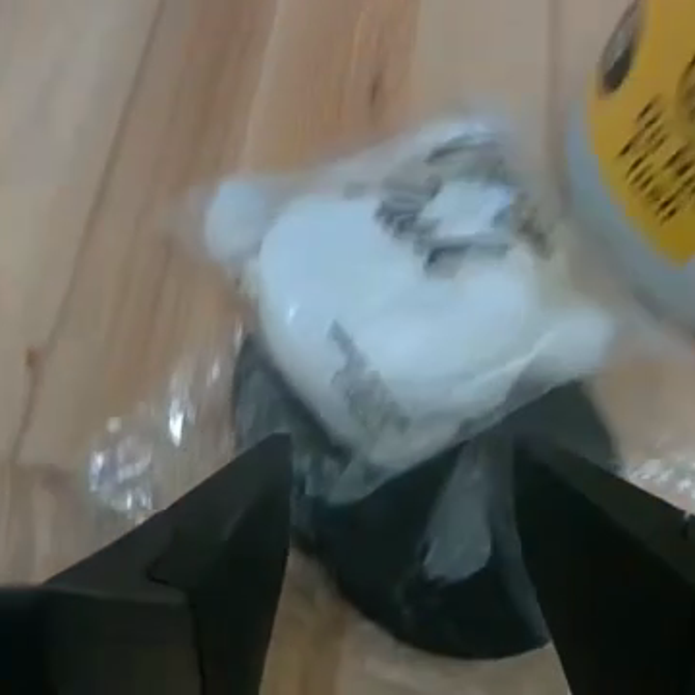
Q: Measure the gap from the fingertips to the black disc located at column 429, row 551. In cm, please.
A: 2.5 cm
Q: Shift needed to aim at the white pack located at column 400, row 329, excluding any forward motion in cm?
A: left 0.1 cm / up 1.9 cm
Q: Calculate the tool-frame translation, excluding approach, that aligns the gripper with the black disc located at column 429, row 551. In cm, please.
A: right 0.5 cm / down 2.4 cm
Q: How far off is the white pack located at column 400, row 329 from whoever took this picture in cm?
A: 12.0 cm
